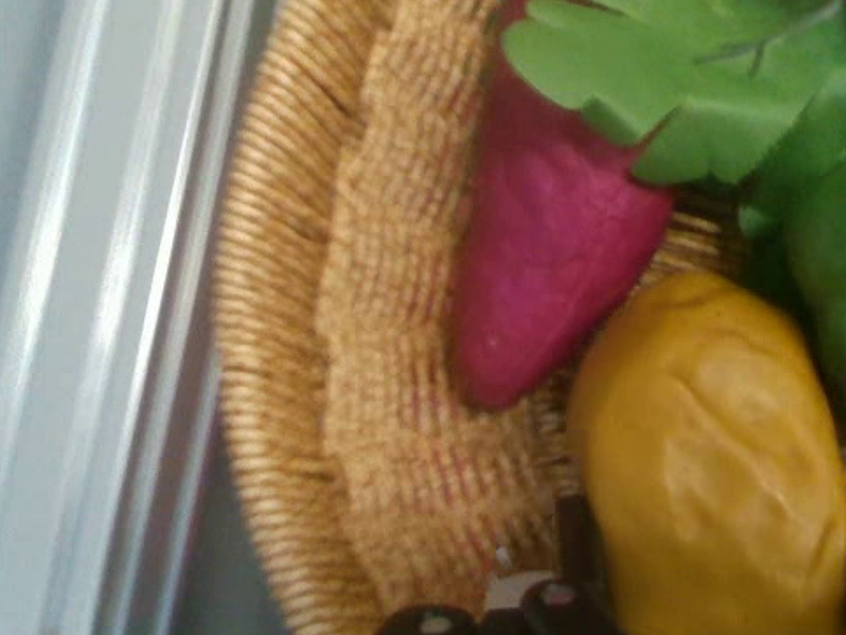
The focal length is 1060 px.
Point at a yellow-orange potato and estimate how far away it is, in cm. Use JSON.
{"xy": [718, 479], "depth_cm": 16.7}
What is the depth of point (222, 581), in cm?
41.3
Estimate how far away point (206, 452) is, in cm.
39.1
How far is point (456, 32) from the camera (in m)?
0.241
